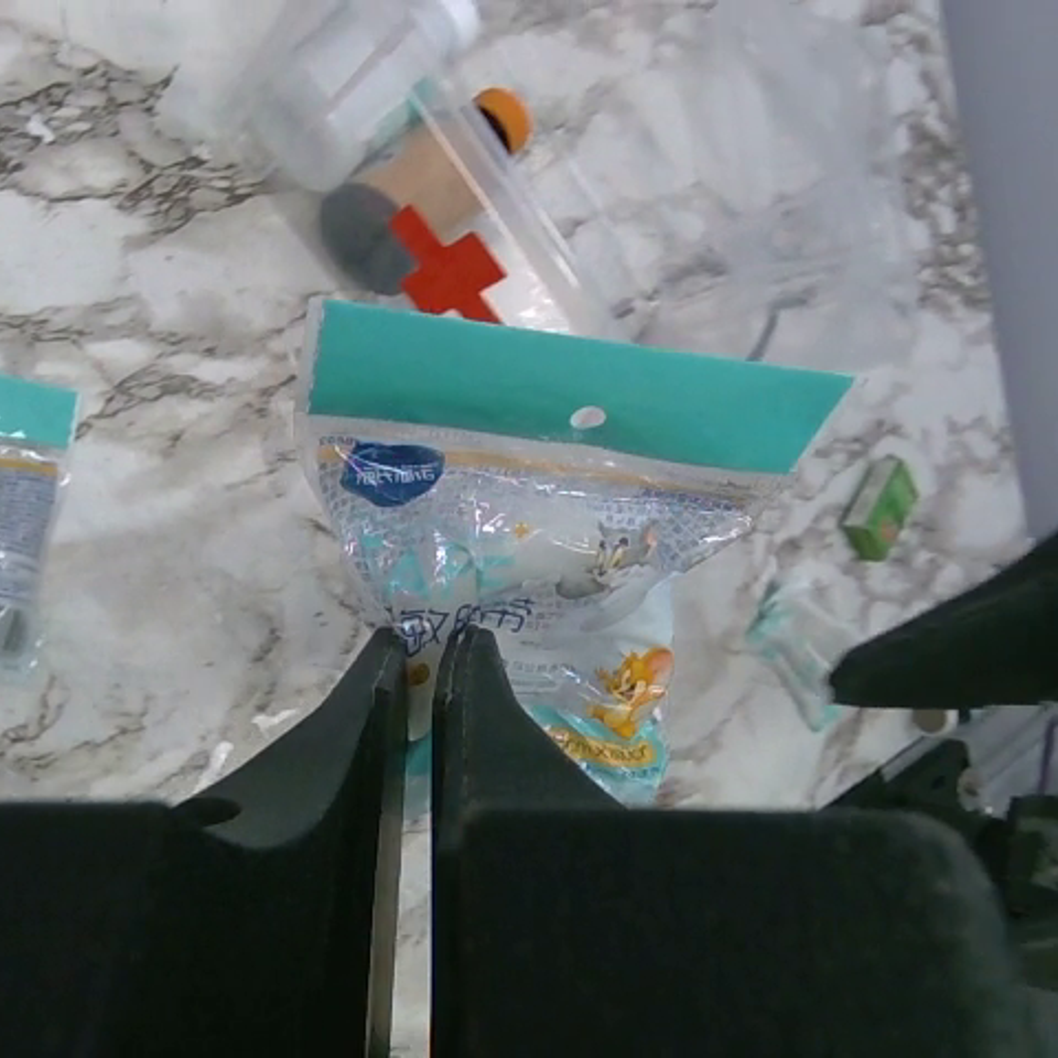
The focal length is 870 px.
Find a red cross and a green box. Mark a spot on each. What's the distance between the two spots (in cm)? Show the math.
Red cross: at (419, 221), depth ≈ 29.4 cm
Green box: at (882, 503), depth ≈ 52.6 cm
Gap in the image plane ≈ 28.3 cm
Depth gap = 52.6 - 29.4 = 23.2 cm
Straight-line distance = √(gap in the image plane² + depth gap²) = √(28.3² + 23.2²) = 36.6 cm
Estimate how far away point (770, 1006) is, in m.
0.029
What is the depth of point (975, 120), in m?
0.653
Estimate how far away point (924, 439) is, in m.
0.592
